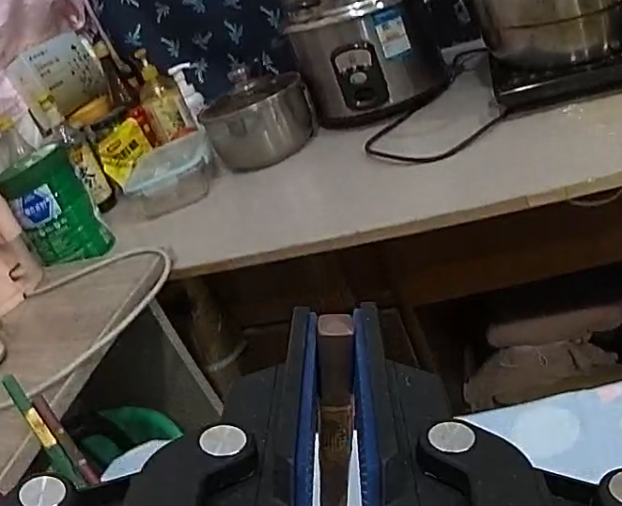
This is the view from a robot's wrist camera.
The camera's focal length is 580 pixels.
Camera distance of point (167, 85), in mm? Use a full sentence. Along the camera's viewing axis, point (167, 85) is 1114 millimetres out.
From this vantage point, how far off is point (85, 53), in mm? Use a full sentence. Seen from the camera, point (85, 53) lies at a depth of 1207 millimetres.
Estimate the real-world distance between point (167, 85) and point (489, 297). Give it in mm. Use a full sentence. Between point (167, 85) and point (489, 297), the distance is 768 millimetres.
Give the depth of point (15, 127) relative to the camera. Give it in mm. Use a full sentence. Relative to the camera, point (15, 127) sits at a depth of 1032 millimetres.
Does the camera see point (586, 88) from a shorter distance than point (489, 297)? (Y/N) Y
